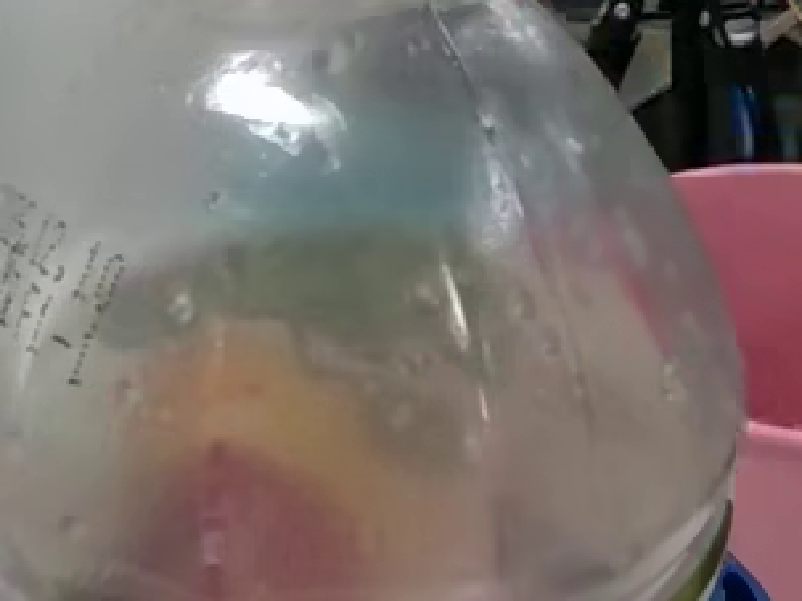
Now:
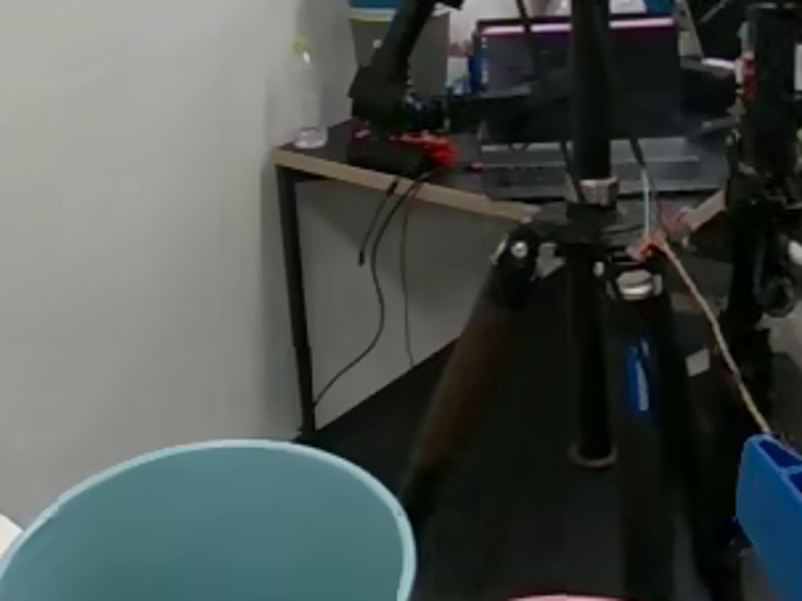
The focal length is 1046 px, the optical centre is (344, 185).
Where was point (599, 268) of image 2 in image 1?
[705, 18]
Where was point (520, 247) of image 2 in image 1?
[622, 8]
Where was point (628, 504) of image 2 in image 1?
hidden
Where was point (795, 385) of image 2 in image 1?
out of view
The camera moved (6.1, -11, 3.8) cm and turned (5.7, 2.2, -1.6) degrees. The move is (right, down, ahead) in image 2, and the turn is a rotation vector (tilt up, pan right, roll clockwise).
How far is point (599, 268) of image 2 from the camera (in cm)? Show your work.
Same point in image 1: (705, 18)
Lens distortion: small
Corrected for the turn = (705, 18) rotated by (-5.7, -2.2, 1.6) degrees = (660, 134)
Disparity in y = 134 - 268 = -134 px
Pixels from centre = 134 - 185 = -51 px
Depth = (focal length * move down - pixels from centre * move ahead) / disparity = (1046 * (-11) - (-51) * 3.8) / (-134) = (-11506 - (-193.8)) / (-134) = -11312.2 / (-134) = 84.4 cm
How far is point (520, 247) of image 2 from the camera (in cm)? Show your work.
Same point in image 1: (622, 8)
Lens distortion: small
Corrected for the turn = (622, 8) rotated by (-5.7, -2.2, 1.6) degrees = (580, 122)
Disparity in y = 122 - 247 = -125 px
Pixels from centre = 122 - 185 = -63 px
Depth = (focal length * move down - pixels from centre * move ahead) / disparity = (1046 * (-11) - (-63) * 3.8) / (-125) = (-11506 - (-239.4)) / (-125) = -11266.6 / (-125) = 90.1 cm
